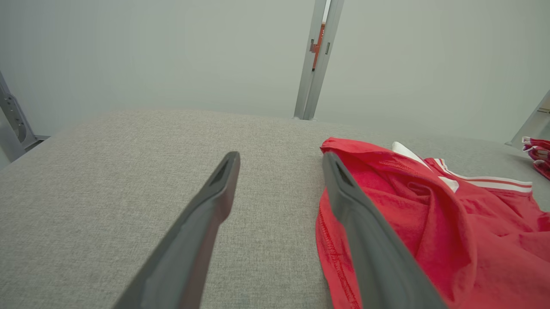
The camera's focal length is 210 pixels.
* **distance camera to the garment located at (429, 228):** 165 millimeters
* **distance camera to the spot at (236, 140):** 336 millimeters
* **distance camera to the spot at (397, 77):** 718 millimeters
* **distance camera to the spot at (245, 104):** 744 millimeters
* **distance camera to the spot at (283, 95):** 732 millimeters
* **distance camera to the spot at (62, 56):** 613 millimeters
* **the spot at (157, 197) z-depth:** 226 millimeters
